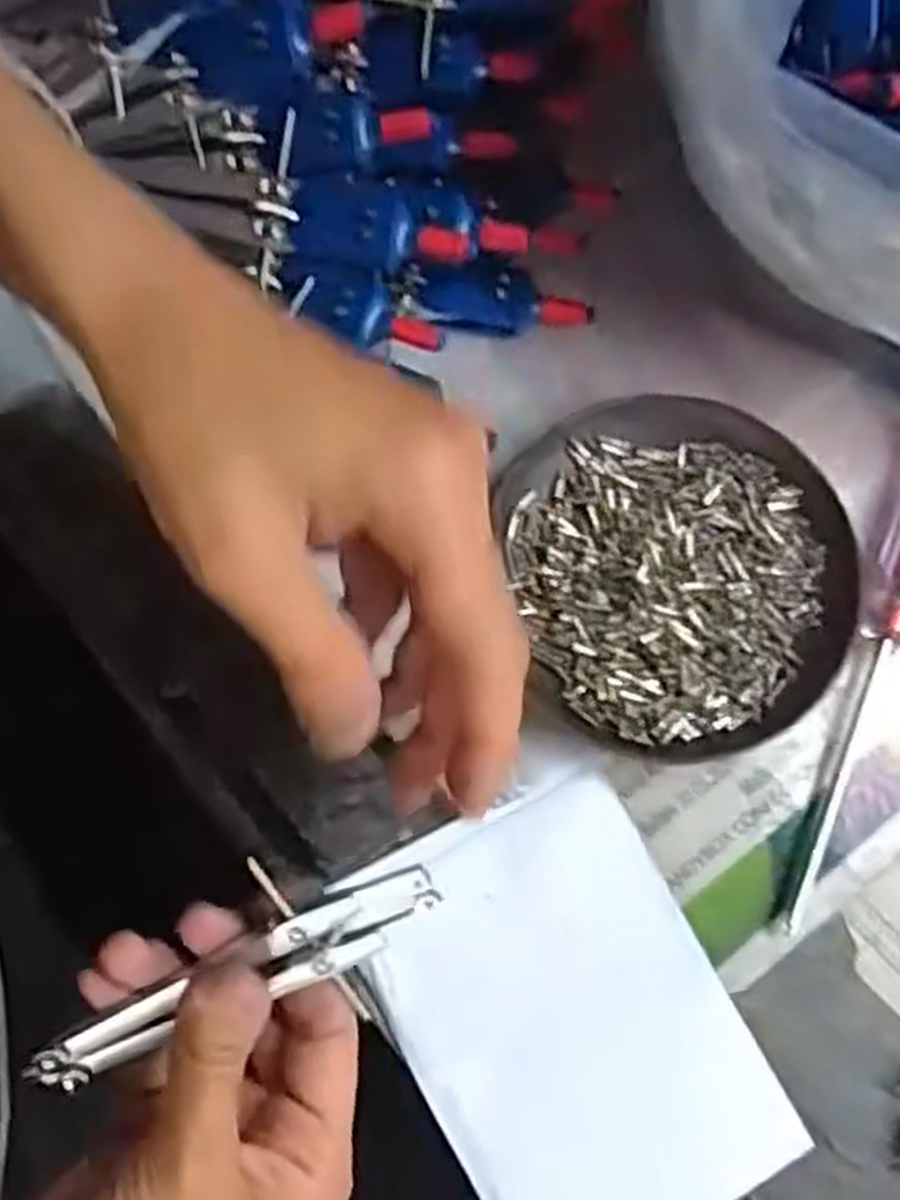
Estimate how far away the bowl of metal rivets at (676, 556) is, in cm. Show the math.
Edge pixels: (674, 394), (674, 764)
Actual size ≈ 11.9 cm
Size in pixels = 764 - 394 = 370 px
Focal length ≈ 1060 px
Depth = focal length × actual size / size in pixels = 1060 × 11.9 / 370 = 34.1 cm
